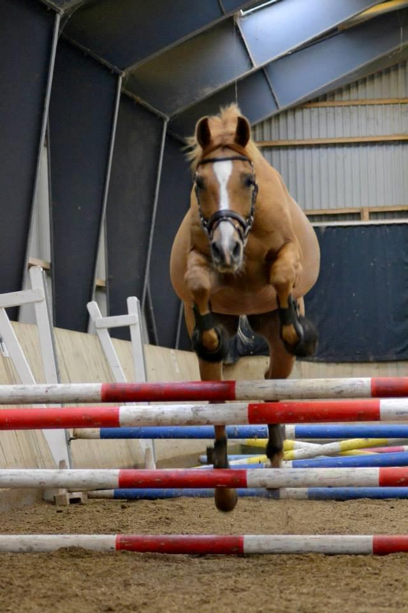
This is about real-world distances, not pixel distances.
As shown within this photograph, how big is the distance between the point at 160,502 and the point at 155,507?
681 millimetres

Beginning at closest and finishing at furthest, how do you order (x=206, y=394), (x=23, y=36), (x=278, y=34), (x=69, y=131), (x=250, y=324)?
(x=206, y=394) < (x=250, y=324) < (x=23, y=36) < (x=69, y=131) < (x=278, y=34)

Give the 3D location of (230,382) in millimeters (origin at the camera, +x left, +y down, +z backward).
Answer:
(-118, 341, -7457)

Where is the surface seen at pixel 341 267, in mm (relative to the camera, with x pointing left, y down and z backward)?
(-2629, -750, -31875)

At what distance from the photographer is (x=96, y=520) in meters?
11.6

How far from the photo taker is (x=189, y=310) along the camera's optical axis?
9.58 m

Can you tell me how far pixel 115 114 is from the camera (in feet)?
69.2

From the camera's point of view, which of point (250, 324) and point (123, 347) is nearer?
point (250, 324)

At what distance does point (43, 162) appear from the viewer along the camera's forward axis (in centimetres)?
2056

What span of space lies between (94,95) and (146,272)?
5.03 meters

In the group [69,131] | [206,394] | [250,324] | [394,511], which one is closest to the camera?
[206,394]

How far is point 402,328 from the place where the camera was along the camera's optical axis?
3134cm

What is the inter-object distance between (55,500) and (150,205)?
1182 cm

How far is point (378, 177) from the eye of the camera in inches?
1318

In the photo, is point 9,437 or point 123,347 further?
point 123,347

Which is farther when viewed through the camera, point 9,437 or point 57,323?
point 57,323

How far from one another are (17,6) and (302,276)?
311 inches

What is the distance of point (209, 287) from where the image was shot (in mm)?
7617

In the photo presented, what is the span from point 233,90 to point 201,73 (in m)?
4.11

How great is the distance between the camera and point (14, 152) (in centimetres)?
1711

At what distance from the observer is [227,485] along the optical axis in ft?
25.1

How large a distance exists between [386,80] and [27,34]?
18.1m

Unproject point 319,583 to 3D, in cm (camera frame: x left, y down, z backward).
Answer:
(-47, 113, -681)
